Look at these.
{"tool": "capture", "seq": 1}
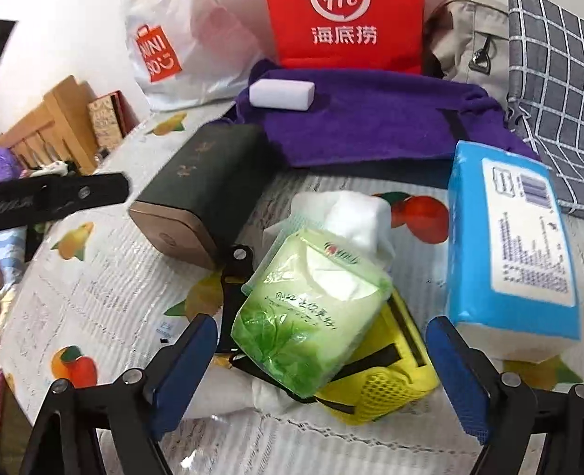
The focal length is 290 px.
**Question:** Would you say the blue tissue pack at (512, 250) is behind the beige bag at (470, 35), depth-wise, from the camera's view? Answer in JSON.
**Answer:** {"result": false}

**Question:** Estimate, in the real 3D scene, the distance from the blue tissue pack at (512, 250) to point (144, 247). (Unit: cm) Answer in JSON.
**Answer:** {"result_cm": 31.0}

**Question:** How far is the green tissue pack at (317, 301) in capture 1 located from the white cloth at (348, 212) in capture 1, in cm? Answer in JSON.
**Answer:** {"result_cm": 5.2}

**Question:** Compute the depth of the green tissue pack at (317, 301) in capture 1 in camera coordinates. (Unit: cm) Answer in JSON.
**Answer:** {"result_cm": 13.2}

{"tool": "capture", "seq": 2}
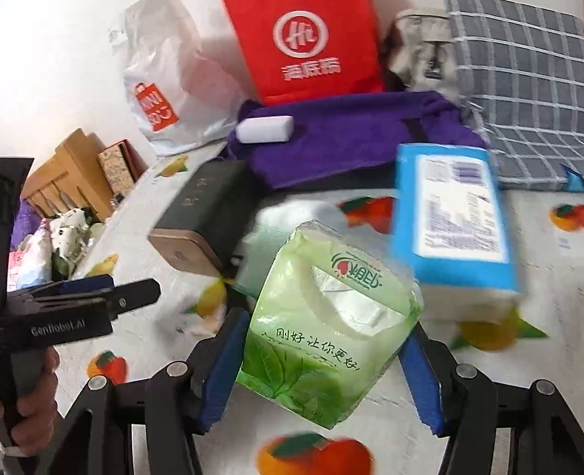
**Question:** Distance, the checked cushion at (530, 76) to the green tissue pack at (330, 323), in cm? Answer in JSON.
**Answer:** {"result_cm": 44.3}

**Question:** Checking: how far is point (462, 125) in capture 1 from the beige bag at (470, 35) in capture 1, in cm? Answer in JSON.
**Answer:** {"result_cm": 15.7}

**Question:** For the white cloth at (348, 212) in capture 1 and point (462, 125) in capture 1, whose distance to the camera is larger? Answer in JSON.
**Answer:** {"result": "point (462, 125) in capture 1"}

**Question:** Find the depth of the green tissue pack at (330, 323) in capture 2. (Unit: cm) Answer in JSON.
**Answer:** {"result_cm": 9.5}

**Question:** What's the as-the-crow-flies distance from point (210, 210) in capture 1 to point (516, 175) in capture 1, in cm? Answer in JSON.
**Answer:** {"result_cm": 23.1}

